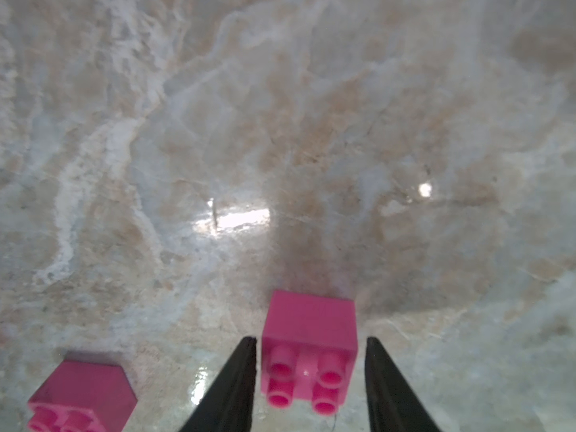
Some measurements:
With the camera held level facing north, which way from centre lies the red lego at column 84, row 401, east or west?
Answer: west
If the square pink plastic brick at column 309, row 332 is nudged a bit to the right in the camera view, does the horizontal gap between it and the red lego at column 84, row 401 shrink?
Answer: no
